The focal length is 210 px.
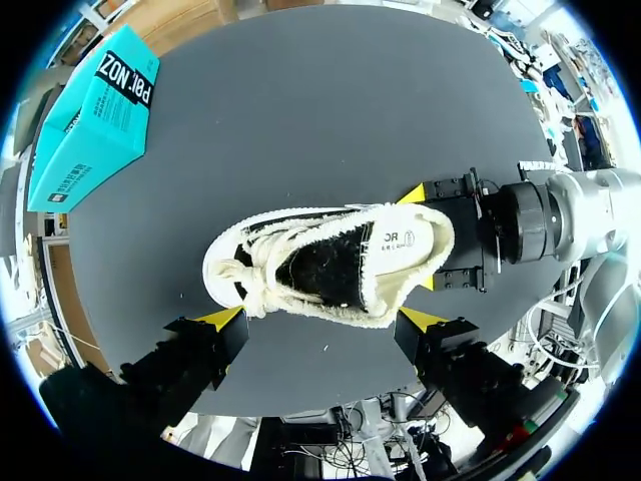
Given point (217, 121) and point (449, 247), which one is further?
point (217, 121)

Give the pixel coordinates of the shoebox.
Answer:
(85, 115)

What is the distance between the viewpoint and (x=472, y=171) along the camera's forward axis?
0.594 ft

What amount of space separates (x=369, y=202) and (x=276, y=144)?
12.7 centimetres

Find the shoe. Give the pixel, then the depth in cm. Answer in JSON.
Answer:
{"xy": [327, 275], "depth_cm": 13.9}

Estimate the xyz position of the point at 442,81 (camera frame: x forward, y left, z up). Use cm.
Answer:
(23.6, -19.6, 25.2)

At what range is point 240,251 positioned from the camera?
17.3cm

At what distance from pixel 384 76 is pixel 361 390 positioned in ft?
1.49

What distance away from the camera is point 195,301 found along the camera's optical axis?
230mm

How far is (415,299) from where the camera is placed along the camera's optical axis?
0.24 meters

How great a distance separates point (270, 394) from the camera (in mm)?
238

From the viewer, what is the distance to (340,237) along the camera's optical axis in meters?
0.14

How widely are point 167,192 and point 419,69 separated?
0.42m

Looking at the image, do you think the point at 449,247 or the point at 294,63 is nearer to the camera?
the point at 449,247

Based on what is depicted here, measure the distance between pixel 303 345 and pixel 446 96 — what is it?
1.359ft

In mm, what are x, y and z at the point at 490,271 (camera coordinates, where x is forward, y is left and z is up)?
(162, -169, -36)

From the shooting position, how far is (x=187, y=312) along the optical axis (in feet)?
0.76

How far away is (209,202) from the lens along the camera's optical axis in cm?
22.8
